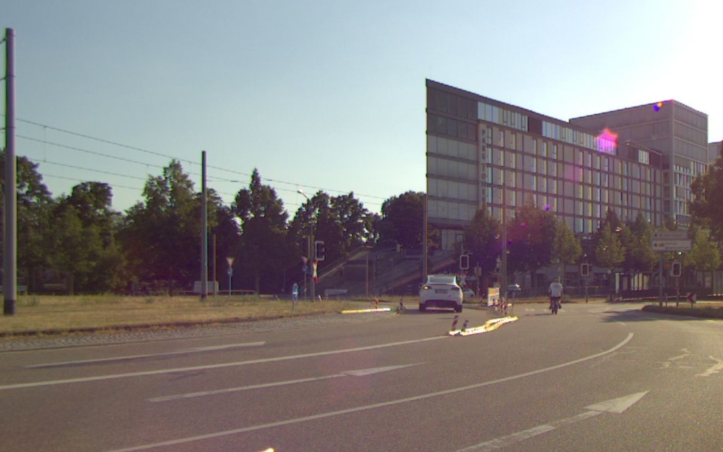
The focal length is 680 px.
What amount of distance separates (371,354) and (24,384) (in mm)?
5272

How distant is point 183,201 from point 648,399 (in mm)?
70316

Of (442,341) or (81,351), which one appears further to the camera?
(442,341)

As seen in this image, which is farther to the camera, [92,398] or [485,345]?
[485,345]

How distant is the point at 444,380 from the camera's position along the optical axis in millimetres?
9170

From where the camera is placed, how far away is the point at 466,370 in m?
10.0

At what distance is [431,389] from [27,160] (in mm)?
85897

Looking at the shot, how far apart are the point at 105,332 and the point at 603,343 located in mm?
10595

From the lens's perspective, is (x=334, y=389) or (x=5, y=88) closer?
(x=334, y=389)

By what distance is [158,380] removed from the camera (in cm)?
949

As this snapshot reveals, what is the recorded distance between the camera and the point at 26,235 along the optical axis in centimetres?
8539

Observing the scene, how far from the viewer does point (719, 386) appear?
8.41 m

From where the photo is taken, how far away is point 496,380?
30.2 feet

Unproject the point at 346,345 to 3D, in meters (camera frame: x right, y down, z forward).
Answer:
(-0.28, 2.25, 13.39)

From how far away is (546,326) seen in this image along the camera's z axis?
18.6 metres

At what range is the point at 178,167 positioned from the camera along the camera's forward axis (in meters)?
73.2

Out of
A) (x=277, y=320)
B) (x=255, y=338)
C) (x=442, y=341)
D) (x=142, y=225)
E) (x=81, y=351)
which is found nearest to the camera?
(x=81, y=351)

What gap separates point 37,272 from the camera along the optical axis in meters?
86.1

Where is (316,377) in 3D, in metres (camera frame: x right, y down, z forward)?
(-0.60, 2.03, 9.62)

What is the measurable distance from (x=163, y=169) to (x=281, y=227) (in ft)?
44.1

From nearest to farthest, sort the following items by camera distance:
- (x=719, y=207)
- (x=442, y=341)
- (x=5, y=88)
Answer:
(x=442, y=341), (x=5, y=88), (x=719, y=207)

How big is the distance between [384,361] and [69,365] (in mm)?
4810

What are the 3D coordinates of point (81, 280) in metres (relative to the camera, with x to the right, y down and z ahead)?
(-31.72, 6.22, 84.56)
